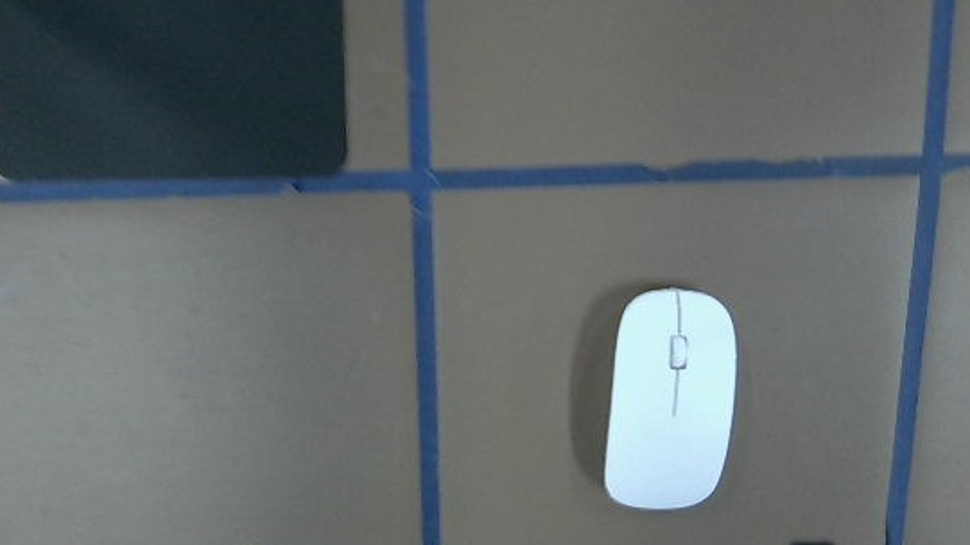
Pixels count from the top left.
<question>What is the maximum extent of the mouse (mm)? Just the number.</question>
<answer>114</answer>
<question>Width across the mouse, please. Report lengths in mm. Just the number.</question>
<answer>58</answer>
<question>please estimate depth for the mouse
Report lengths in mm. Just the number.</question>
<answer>393</answer>
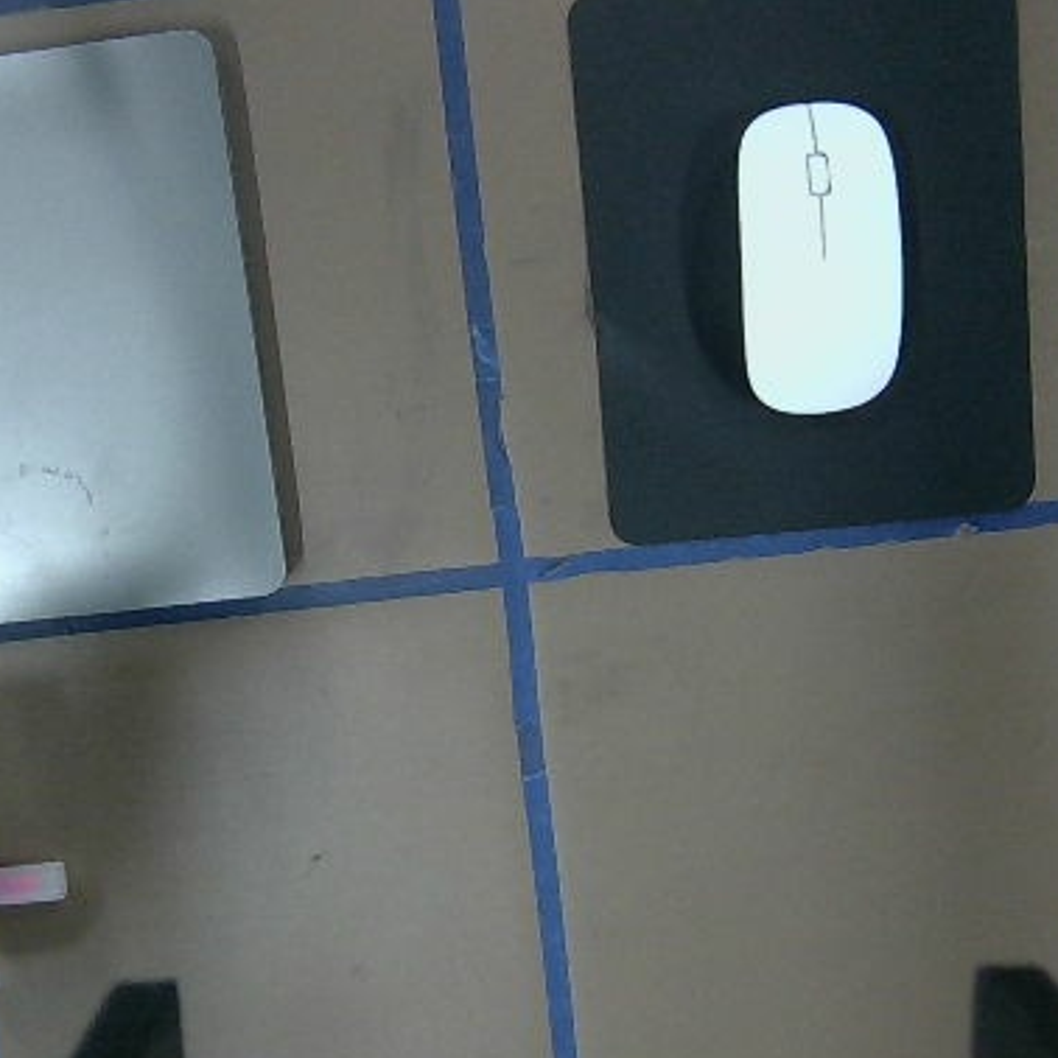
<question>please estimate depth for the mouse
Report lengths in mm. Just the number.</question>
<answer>468</answer>
